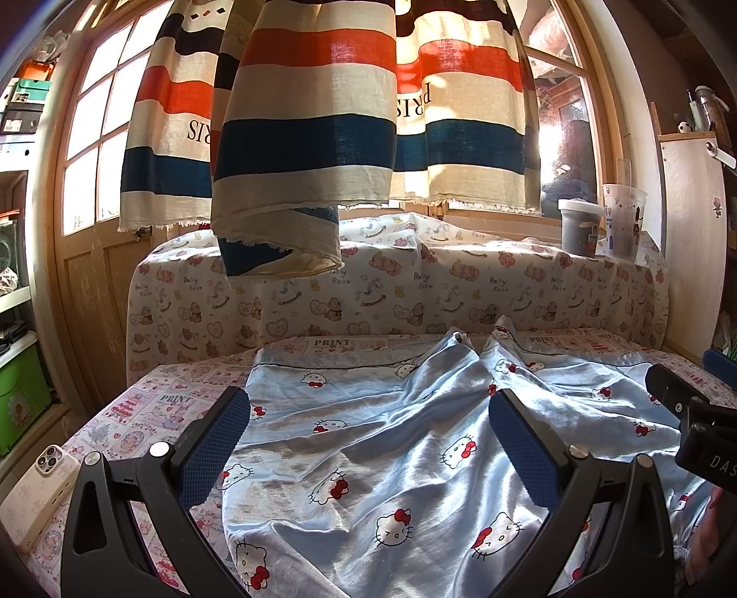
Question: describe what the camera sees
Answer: Shiny light blue cat-print fabric is laid out on a patterned cover between black gripper jaws, with striped curtains hanging in front of sunlit windows behind.

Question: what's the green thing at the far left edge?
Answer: a green plastic bin or box

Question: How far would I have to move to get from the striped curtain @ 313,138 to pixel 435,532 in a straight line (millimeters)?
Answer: 370 millimeters

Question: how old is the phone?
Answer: can't tell from a photo

